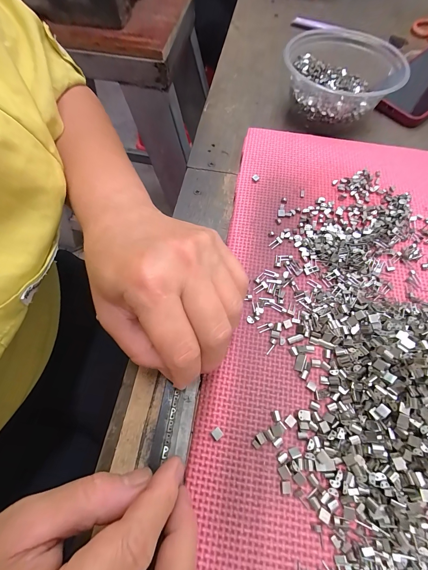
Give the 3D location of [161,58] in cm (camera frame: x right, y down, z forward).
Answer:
(-9.7, -41.6, 47.5)

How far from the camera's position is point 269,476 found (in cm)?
16.5

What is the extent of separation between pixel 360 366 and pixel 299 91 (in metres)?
0.307

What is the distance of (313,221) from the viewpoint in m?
0.247

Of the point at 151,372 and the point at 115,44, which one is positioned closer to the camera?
the point at 151,372

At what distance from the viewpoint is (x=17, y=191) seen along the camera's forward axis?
0.156m

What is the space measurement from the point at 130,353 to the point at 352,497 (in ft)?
0.530

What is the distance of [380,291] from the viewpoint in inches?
8.61

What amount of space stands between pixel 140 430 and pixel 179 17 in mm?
719

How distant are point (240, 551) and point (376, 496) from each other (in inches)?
3.45

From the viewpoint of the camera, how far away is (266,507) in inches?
6.23

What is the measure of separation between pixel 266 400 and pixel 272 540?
75 mm

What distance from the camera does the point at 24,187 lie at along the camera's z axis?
158 mm

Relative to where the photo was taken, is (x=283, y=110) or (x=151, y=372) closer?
(x=151, y=372)

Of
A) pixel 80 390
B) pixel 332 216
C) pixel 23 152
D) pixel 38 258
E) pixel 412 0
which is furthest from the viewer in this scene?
pixel 412 0

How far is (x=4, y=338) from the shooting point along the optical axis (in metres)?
0.167

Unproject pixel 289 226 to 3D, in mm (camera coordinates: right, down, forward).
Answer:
(72, -55, 245)

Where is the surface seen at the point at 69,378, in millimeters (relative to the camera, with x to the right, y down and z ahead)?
(-184, 119, 330)

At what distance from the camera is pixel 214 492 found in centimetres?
16.1

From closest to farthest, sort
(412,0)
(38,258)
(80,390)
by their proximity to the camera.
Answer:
(38,258), (80,390), (412,0)

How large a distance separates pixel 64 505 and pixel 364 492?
0.170 meters

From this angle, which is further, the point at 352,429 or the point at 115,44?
the point at 115,44

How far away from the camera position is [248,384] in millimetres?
188
